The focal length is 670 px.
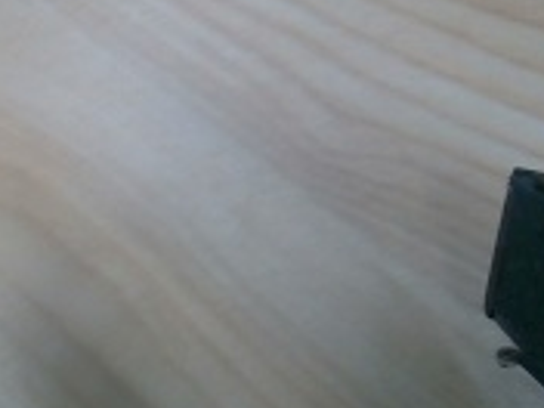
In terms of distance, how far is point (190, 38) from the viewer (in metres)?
0.149

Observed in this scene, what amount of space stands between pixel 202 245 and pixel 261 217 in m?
0.012

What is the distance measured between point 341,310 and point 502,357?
0.087ft

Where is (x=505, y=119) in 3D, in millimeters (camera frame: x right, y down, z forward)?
(45, -17, 141)

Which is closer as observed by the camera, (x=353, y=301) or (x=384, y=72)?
(x=353, y=301)

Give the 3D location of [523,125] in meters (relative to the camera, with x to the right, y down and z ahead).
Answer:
(0.048, -0.016, 0.141)

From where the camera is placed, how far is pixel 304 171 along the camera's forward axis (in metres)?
0.135

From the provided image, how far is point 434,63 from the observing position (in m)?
0.147

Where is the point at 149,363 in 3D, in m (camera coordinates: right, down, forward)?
(-0.021, 0.028, 0.117)

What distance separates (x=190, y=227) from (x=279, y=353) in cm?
2.9

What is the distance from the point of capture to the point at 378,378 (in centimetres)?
11.8

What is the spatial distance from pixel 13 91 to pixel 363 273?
0.083m

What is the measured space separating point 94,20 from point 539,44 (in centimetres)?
9.6

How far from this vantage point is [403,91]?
144mm

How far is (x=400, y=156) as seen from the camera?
5.38 inches

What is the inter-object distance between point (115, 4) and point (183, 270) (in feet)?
0.226

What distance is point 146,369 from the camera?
11.7 cm

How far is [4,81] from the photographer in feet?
0.468

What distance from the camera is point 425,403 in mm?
117

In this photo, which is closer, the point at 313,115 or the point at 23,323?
the point at 23,323
